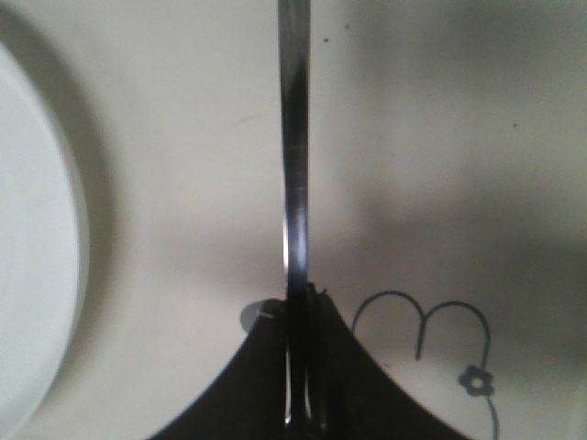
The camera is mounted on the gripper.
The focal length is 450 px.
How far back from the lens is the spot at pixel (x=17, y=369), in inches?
Maybe 7.1 in.
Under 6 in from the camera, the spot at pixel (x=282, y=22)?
yes
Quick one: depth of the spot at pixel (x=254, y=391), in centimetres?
Maybe 7.3 cm.
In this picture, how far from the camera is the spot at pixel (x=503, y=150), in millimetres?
Depth: 153 mm.
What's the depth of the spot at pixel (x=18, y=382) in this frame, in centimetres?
About 18.0 cm.
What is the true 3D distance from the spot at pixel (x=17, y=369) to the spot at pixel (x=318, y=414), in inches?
Approximately 5.8 in.
